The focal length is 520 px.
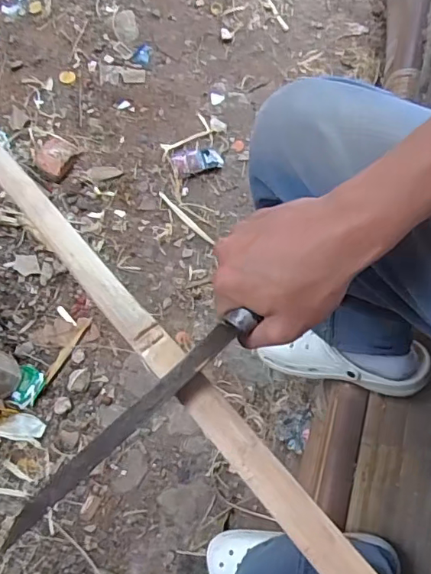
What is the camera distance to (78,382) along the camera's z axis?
3.426 feet

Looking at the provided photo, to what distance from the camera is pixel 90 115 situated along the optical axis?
1.233m

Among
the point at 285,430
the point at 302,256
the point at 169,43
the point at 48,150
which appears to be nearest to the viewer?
the point at 302,256

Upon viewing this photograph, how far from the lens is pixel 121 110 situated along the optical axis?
124.3cm

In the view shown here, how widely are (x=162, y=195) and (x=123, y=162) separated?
0.400ft

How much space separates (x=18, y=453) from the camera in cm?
101.6

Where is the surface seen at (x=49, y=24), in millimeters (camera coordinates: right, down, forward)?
(-406, -643, 1306)

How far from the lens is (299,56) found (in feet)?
4.190

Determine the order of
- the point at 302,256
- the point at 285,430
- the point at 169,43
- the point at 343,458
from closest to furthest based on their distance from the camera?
1. the point at 302,256
2. the point at 343,458
3. the point at 285,430
4. the point at 169,43

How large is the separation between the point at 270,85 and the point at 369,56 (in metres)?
0.246

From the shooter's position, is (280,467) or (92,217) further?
(92,217)

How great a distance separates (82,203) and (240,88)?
1.512 feet

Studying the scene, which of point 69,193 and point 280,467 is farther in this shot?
point 69,193

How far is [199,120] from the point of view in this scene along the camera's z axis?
48.50 inches

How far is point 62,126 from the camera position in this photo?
1230 mm

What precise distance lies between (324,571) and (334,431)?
20.13 inches

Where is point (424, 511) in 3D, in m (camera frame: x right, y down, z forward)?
(0.297, 0.318, 0.731)

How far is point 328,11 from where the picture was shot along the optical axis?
51.33 inches

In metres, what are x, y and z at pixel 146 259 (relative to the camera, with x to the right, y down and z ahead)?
(-0.149, -0.058, 1.134)

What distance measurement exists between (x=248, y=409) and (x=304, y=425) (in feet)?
0.370

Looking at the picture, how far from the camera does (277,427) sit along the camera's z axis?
1010 mm

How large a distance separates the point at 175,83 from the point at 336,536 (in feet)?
3.804

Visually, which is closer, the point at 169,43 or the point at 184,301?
the point at 184,301
